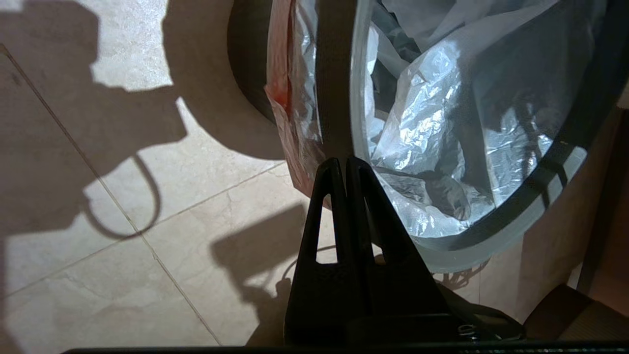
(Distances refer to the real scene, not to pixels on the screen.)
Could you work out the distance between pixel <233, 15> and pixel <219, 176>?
19.2 cm

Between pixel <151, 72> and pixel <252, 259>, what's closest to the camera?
Pixel <151, 72>

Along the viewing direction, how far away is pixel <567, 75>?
23.3 cm

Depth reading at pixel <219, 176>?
41.5 cm

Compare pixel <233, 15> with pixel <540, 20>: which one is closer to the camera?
Pixel <540, 20>

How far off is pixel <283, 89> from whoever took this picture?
15.0 cm

